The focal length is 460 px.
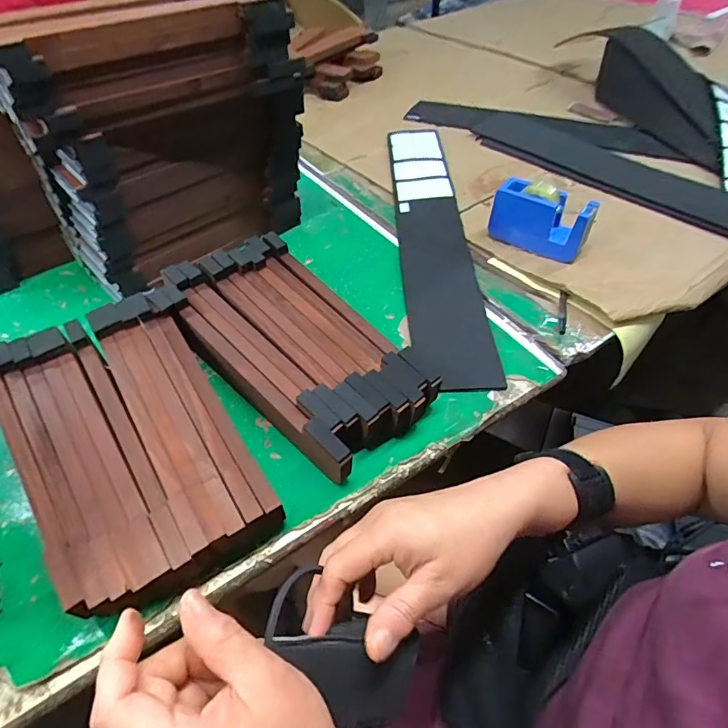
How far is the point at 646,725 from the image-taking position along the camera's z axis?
250mm

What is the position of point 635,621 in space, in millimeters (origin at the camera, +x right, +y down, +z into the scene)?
(184, 174, 315)

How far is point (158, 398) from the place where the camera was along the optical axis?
0.459 m

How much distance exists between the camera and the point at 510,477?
0.323 m

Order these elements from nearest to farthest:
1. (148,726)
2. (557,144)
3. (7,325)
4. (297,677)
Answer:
(148,726) < (297,677) < (7,325) < (557,144)

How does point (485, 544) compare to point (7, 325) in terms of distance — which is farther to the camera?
point (7, 325)

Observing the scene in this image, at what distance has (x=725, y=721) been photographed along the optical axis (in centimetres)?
21.6

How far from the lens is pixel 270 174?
0.672 metres

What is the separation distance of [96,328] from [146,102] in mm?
265

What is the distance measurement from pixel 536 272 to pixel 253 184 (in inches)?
16.44

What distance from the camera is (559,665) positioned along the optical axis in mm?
352

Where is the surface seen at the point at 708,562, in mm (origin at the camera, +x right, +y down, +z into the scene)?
(214, 123, 289)

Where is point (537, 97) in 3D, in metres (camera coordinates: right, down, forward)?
(0.375, -0.575, 1.005)

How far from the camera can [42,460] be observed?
0.417 m

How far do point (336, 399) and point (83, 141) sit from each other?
1.266 feet

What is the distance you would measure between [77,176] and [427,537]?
1.766 feet

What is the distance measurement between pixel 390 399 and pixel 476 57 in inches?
47.42

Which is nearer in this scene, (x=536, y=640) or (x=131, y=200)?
(x=536, y=640)

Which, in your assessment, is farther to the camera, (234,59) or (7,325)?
(7,325)

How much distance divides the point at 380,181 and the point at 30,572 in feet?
2.349

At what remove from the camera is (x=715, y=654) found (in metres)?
0.244

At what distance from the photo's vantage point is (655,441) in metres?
0.373

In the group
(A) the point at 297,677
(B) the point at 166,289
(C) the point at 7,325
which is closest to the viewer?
(A) the point at 297,677
